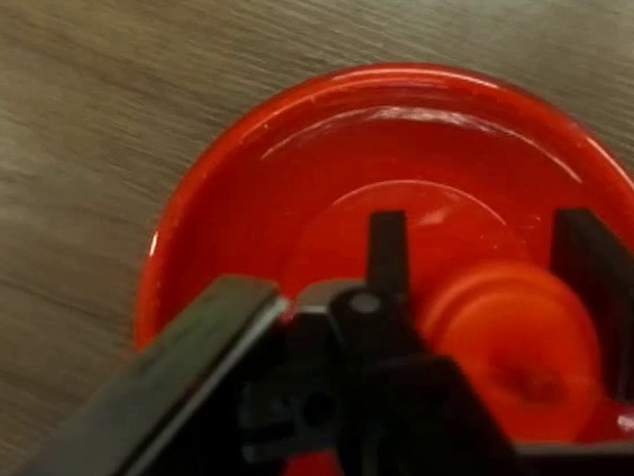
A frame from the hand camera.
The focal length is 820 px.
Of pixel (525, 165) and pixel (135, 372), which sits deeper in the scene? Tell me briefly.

Farther: pixel (525, 165)

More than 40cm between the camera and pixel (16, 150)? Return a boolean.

false

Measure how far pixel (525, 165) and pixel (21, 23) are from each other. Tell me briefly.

Roughly 19.2cm in a straight line.

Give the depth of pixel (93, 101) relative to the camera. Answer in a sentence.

It's roughly 30.6cm from the lens.

